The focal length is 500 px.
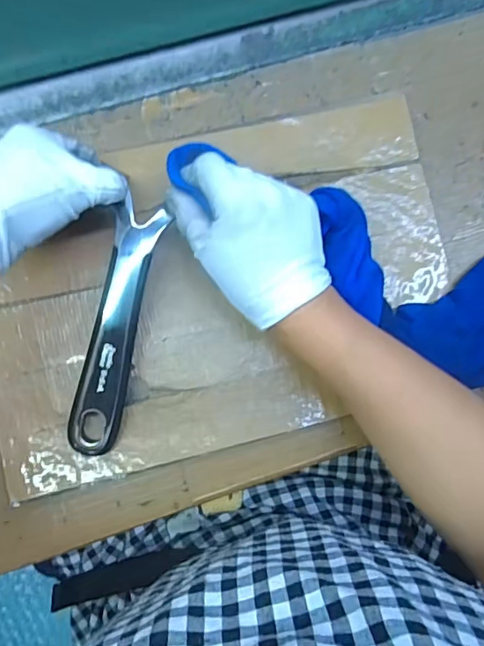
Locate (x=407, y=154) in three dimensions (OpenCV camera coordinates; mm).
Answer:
(134, -137, 402)

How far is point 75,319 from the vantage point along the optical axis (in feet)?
1.244

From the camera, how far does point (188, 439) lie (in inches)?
14.70

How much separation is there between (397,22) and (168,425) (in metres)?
0.383

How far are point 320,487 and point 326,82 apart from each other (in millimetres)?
337

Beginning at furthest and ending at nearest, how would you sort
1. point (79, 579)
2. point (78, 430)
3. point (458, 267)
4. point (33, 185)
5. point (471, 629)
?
1. point (79, 579)
2. point (458, 267)
3. point (78, 430)
4. point (33, 185)
5. point (471, 629)

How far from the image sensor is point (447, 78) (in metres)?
0.416

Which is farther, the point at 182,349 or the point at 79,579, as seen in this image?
the point at 79,579

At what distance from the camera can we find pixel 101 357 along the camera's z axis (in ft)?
1.167

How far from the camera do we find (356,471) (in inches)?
16.69

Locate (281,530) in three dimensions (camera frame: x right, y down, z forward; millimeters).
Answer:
(25, 130, 310)

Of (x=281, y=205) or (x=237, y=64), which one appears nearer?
(x=281, y=205)

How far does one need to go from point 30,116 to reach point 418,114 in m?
0.313

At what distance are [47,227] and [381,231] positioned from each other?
0.249m

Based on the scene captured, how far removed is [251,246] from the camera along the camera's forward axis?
0.311m

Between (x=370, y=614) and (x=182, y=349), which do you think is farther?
(x=182, y=349)

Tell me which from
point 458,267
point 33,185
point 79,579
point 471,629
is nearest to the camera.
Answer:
point 471,629

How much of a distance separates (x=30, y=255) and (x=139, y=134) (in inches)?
5.07

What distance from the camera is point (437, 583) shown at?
0.795 feet

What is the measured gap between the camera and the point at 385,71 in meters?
0.413

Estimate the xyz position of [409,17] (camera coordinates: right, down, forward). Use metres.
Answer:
(0.142, -0.259, 0.420)

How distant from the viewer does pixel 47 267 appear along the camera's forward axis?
1.242 feet

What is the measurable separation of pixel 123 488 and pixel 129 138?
0.892 feet
